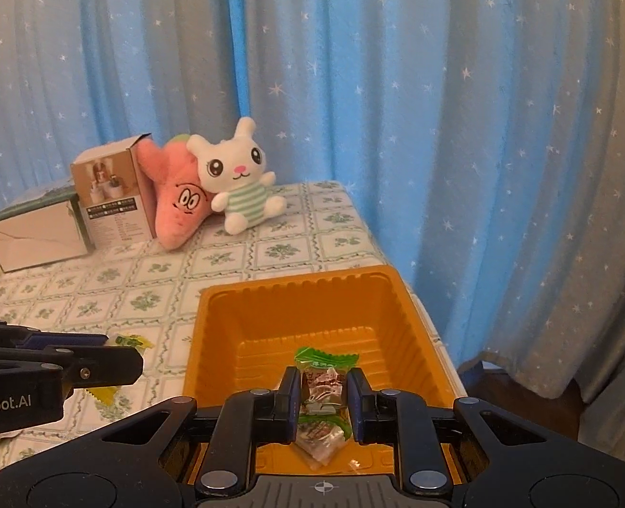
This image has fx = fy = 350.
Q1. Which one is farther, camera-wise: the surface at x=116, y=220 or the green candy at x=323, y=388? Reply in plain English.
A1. The surface at x=116, y=220 is further.

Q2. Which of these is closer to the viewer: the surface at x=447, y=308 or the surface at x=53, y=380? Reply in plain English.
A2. The closer one is the surface at x=53, y=380.

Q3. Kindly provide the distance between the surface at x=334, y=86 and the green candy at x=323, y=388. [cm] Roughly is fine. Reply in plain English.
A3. approx 72 centimeters

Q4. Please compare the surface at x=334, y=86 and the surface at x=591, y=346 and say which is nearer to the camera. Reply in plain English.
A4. I'd say the surface at x=334, y=86.

